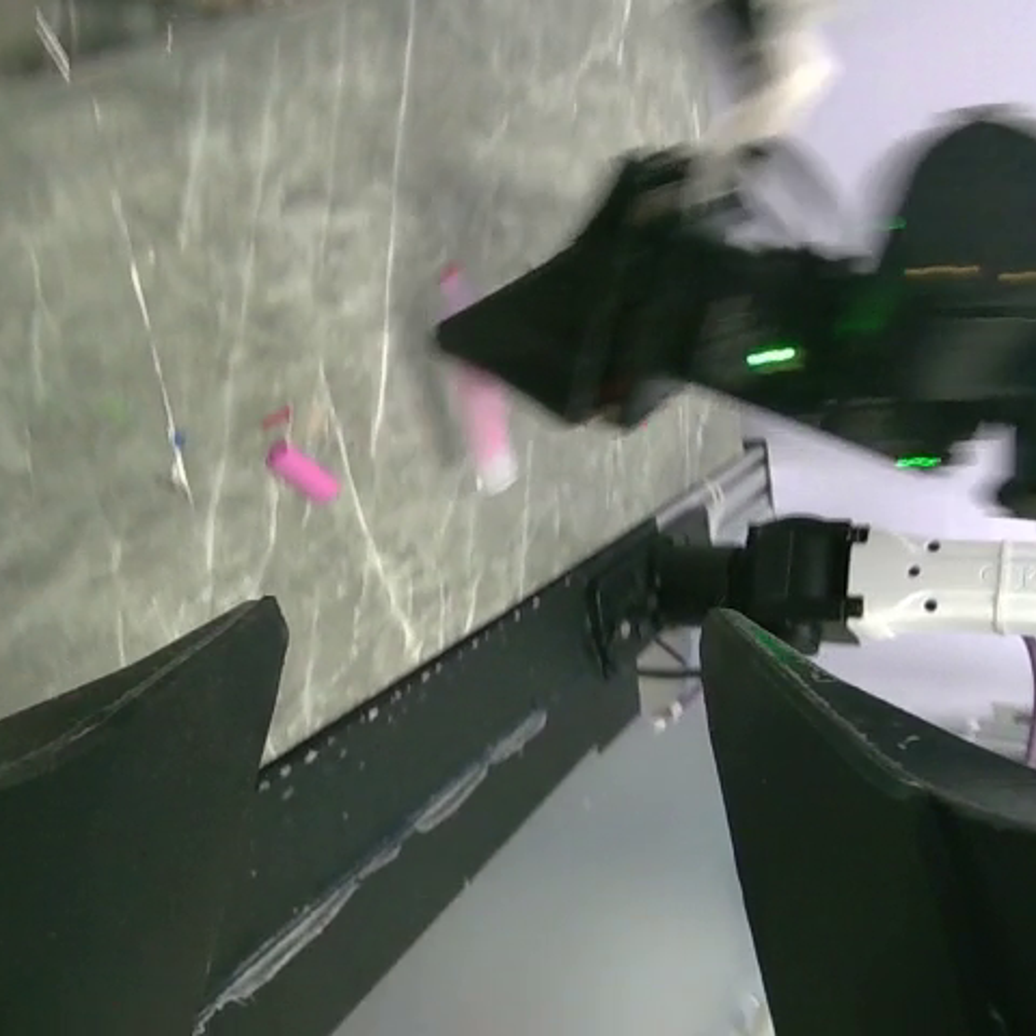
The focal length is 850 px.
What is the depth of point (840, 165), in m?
0.740
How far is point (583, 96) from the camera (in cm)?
54.4
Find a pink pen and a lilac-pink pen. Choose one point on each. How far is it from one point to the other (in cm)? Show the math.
Pink pen: at (290, 462), depth ≈ 33.1 cm
Lilac-pink pen: at (499, 454), depth ≈ 44.5 cm
Difference in the image plane ≈ 8.0 cm
Depth difference = 44.5 - 33.1 = 11.4 cm
Straight-line distance = √(difference in the image plane² + depth difference²) = √(8.0² + 11.4²) = 13.9 cm
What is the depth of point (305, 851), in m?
0.343
